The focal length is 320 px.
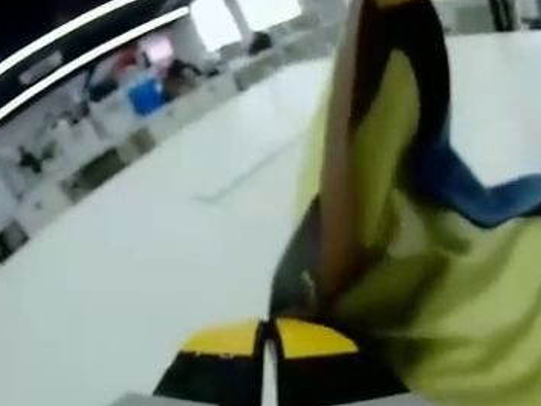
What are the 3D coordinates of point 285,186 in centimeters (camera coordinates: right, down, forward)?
(1.8, -2.0, 40.4)

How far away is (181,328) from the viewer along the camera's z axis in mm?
262

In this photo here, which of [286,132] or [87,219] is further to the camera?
[87,219]

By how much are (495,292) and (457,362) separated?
34 millimetres

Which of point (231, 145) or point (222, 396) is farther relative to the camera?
point (231, 145)

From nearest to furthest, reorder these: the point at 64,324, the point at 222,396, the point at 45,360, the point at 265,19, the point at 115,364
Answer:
the point at 222,396 < the point at 115,364 < the point at 45,360 < the point at 64,324 < the point at 265,19

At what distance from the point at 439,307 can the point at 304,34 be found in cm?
266.8

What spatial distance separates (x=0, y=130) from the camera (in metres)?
4.589

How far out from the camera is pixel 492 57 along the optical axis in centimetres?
47.0

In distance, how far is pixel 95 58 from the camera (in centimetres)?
513.6

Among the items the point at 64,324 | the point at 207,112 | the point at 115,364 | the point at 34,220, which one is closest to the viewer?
the point at 115,364

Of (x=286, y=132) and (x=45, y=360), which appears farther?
(x=286, y=132)

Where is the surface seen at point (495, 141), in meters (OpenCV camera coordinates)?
(0.243, -0.062, 0.283)

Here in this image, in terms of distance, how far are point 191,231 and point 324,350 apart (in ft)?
1.116

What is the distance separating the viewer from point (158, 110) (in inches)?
90.07

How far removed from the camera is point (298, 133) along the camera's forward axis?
539 millimetres

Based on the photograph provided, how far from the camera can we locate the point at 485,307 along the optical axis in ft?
0.366

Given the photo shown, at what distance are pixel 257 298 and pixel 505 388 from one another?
20.1 centimetres

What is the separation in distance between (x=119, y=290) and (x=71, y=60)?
20.805 feet

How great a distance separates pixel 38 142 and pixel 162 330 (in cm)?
671.5

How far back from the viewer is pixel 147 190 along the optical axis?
645 millimetres

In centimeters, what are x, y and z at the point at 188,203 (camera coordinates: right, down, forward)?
(-12.6, 0.2, 48.9)

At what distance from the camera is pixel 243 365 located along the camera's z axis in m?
0.080
